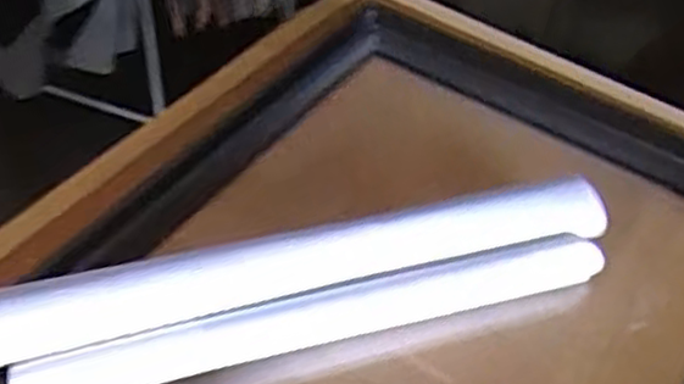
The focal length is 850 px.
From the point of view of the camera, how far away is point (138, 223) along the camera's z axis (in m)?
0.79

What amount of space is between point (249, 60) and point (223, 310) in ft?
1.30

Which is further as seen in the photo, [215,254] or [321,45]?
[321,45]

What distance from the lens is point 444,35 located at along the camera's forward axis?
3.542 ft

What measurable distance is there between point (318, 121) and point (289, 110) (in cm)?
3.5

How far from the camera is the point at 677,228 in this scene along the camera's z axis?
166.9 cm

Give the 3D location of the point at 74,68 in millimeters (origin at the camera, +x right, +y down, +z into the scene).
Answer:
(-545, -251, 1764)

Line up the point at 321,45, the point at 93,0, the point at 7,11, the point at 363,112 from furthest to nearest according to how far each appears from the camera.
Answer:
1. the point at 93,0
2. the point at 7,11
3. the point at 321,45
4. the point at 363,112

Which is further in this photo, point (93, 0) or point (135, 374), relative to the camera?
point (93, 0)

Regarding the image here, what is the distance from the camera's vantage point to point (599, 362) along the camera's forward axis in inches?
73.18

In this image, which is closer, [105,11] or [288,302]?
[288,302]

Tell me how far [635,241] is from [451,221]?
101.8cm

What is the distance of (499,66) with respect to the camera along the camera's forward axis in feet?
3.41

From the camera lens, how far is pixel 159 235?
2.647 ft

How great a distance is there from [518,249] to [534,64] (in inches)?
13.10

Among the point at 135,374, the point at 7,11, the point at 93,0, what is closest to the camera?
the point at 135,374

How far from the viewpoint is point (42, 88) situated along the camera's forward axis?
1.75 metres

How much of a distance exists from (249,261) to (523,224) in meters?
0.26

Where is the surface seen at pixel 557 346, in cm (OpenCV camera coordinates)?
(48.3, 34.7, 188.8)

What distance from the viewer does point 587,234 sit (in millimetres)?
810

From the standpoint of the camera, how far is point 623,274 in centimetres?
178.3

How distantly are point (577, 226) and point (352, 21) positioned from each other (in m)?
0.40

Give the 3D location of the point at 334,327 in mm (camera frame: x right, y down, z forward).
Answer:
(-6, 115, 723)
